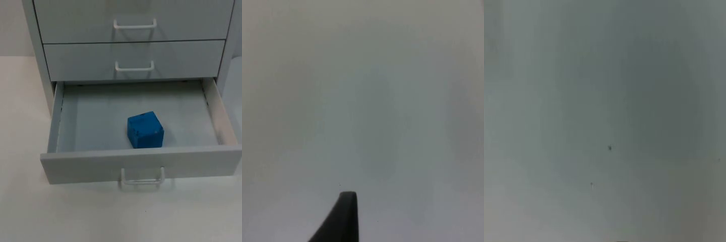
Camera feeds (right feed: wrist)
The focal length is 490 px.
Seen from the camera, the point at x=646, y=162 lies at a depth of 33.6 cm.
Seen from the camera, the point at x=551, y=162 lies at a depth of 33.6 cm.
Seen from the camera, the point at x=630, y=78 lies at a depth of 34.4 cm.
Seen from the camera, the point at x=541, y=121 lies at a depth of 34.0 cm.
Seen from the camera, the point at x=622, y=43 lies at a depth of 34.8 cm.
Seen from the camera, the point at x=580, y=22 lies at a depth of 35.0 cm.
